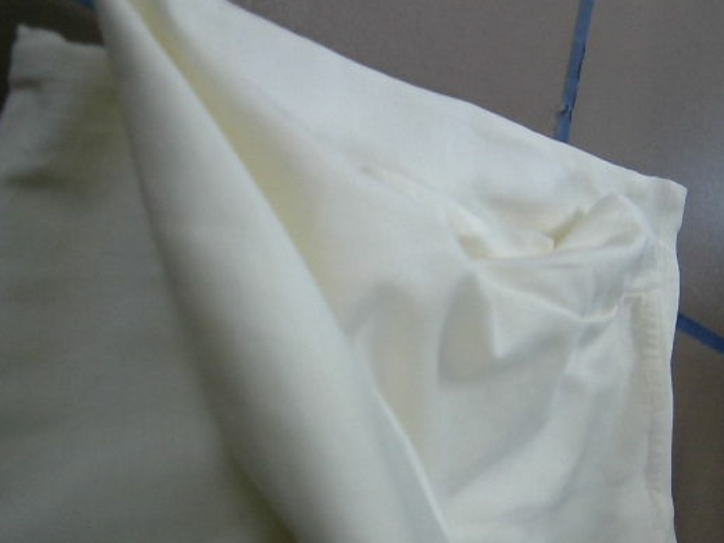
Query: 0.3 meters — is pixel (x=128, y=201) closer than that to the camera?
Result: Yes.
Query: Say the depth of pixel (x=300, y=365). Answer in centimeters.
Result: Looks like 14.8 centimeters.
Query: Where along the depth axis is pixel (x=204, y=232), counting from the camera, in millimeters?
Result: The depth is 143 millimeters.
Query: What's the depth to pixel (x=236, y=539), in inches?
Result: Approximately 6.2 inches.
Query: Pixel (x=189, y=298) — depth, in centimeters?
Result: It's 14.7 centimeters away.
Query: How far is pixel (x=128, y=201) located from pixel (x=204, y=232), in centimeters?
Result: Estimated: 2.5 centimeters.
